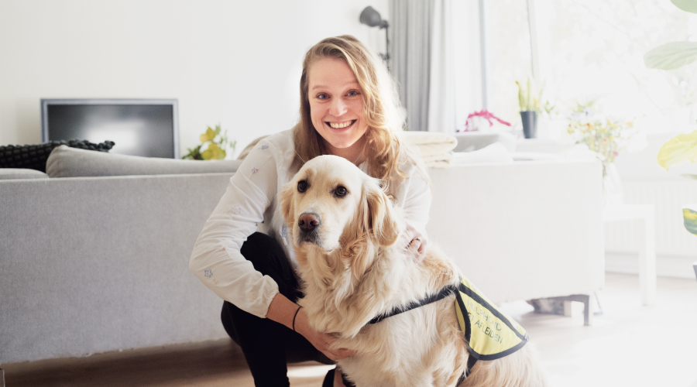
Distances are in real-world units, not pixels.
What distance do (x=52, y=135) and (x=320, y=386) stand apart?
15.5ft

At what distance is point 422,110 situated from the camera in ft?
21.6

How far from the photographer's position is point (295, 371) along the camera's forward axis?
2.25 meters

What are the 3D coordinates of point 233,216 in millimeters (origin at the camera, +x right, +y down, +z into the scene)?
(-335, 67, 1505)

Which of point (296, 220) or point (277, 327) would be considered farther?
point (277, 327)

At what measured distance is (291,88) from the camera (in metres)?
6.48

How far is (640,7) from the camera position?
181 inches

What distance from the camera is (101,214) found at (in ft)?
6.57

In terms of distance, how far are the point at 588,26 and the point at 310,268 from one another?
15.8 feet

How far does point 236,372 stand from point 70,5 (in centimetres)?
508

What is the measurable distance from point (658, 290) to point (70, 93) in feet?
19.3

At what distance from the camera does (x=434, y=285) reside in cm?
128

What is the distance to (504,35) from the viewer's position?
608cm

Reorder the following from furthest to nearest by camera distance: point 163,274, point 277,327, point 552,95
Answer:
point 552,95, point 163,274, point 277,327

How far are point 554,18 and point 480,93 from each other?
48.5 inches

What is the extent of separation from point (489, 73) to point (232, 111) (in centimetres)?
319

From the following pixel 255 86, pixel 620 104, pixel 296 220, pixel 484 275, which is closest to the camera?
pixel 296 220

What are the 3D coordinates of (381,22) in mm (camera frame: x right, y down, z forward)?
(439, -2276, 6891)

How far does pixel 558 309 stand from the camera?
3082 mm

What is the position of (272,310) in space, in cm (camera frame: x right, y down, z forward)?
(-20, 31, 138)

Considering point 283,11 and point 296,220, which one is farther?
point 283,11

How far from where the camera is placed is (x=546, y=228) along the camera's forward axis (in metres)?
2.70

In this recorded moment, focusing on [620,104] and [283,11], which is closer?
[620,104]
